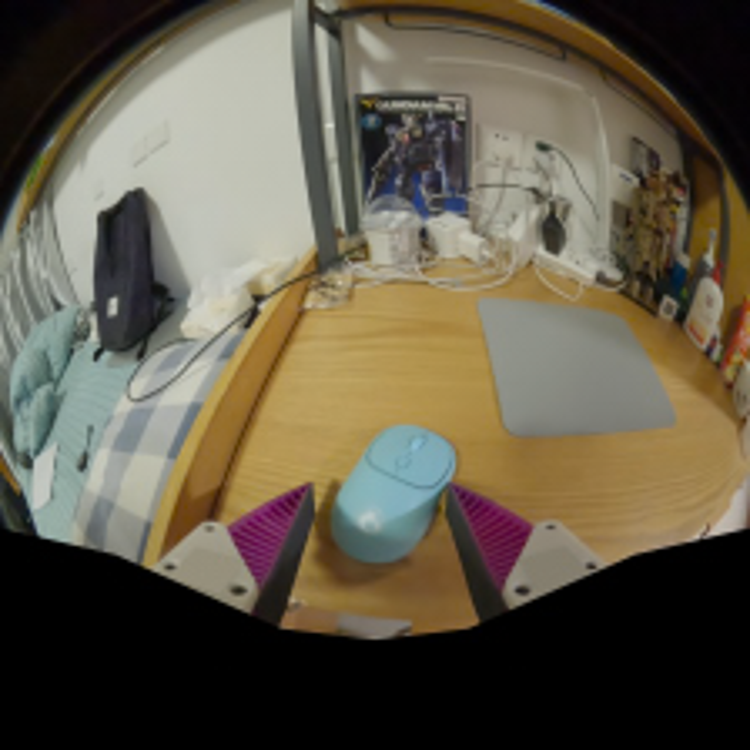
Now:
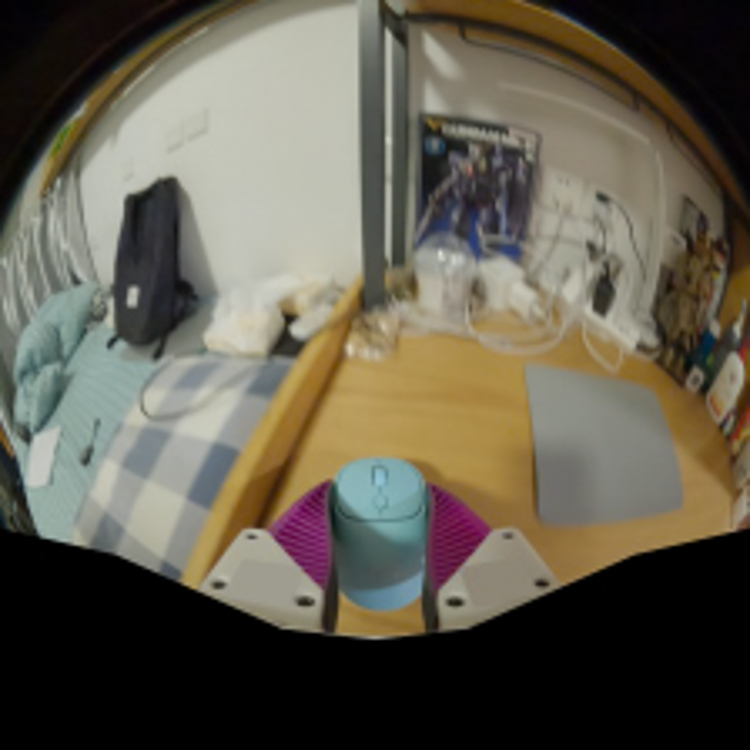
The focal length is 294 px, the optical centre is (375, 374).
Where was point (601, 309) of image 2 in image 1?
[553, 248]
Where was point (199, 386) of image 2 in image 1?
[177, 364]
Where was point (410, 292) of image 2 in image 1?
[363, 255]
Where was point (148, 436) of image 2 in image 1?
[135, 416]
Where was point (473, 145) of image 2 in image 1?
[407, 115]
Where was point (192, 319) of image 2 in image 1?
[170, 318]
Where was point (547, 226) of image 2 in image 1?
[491, 180]
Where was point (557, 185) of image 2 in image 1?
[495, 142]
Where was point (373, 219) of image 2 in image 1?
[318, 189]
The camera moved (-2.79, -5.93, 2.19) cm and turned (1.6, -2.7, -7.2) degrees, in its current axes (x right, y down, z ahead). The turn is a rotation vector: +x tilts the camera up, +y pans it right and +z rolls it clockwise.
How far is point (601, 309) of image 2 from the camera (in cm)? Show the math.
Match in image 1: (553, 248)
Lens distortion: too large to triangulate
Estimated depth ≈ 37.4 cm
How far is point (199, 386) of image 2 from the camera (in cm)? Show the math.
Match in image 1: (177, 364)
Lens distortion: too large to triangulate
Estimated depth ≈ 37.7 cm
